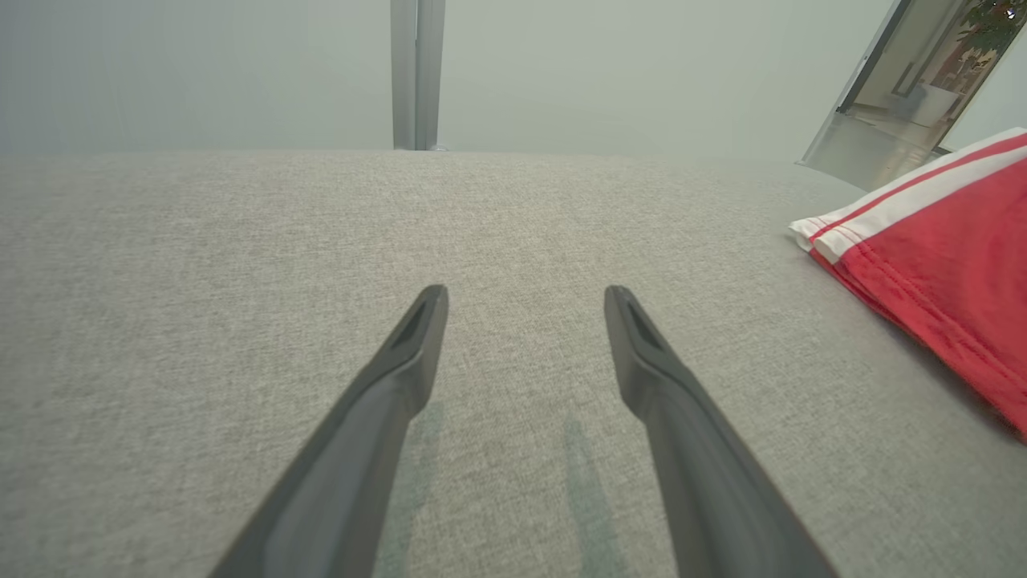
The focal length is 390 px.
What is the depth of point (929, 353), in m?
0.203
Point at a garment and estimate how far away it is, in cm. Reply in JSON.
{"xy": [939, 266], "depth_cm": 20.3}
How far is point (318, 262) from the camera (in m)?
0.174
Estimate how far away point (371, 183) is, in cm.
24.7
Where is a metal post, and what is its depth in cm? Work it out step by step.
Location: (424, 72)
Endpoints: (391, 75), (440, 75)
Apparent size = 440 - 391 = 49 px
Physical size ≈ 7.2 cm
Distance = focal length × physical size / apparent size = 390 × 7.2 / 49 = 57.3 cm
